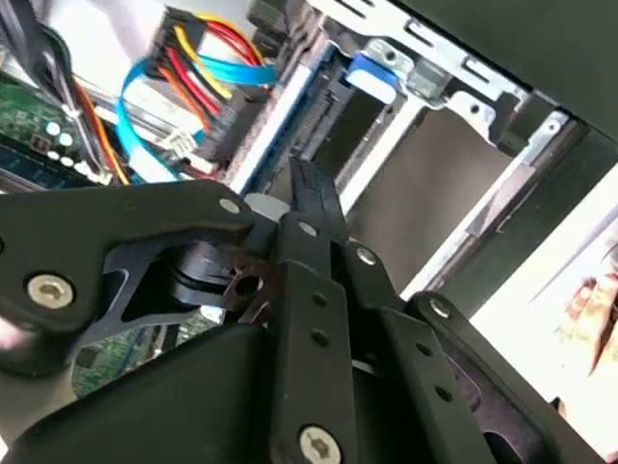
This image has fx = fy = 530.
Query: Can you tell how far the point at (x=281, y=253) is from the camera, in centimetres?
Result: 11.0 cm.
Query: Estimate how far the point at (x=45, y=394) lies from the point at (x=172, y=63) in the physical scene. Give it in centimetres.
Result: 13.1 cm.
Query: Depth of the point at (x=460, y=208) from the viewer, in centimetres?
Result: 24.3 cm.
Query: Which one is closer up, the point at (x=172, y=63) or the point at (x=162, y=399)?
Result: The point at (x=162, y=399).
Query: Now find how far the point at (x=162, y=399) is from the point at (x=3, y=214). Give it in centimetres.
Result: 3.7 cm.
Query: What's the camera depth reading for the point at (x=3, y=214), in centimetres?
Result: 7.5 cm.
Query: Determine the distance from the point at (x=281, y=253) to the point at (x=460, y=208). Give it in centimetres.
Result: 15.3 cm.
